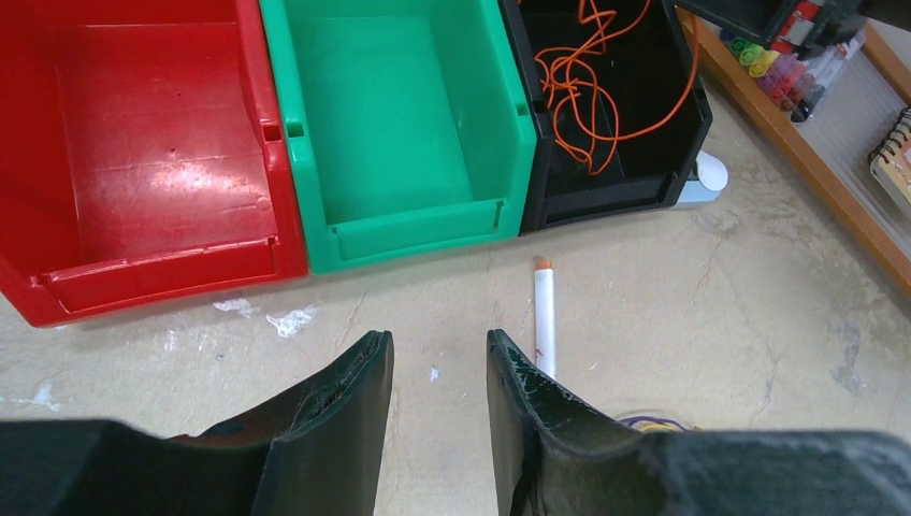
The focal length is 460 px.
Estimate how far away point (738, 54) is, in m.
0.369
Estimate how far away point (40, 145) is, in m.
0.214
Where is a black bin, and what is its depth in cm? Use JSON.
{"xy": [644, 65], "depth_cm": 30.5}
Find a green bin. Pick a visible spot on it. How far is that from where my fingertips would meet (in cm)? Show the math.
Where the fingertips would meet: at (438, 340), depth ≈ 14.8 cm
Green bin: at (406, 117), depth ≈ 30.2 cm
Forward = object depth - fingertip depth = 30.2 - 14.8 = 15.4 cm
Right of the fingertips ≈ -2.9 cm
Down from the fingertips ≈ -12.0 cm
Total distance = √(forward² + right² + down²) = √(15.4² + (-2.9)² + (-12.0)²) = 19.7 cm
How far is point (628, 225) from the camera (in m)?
0.338
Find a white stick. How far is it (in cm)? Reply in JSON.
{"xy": [545, 321], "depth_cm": 29.8}
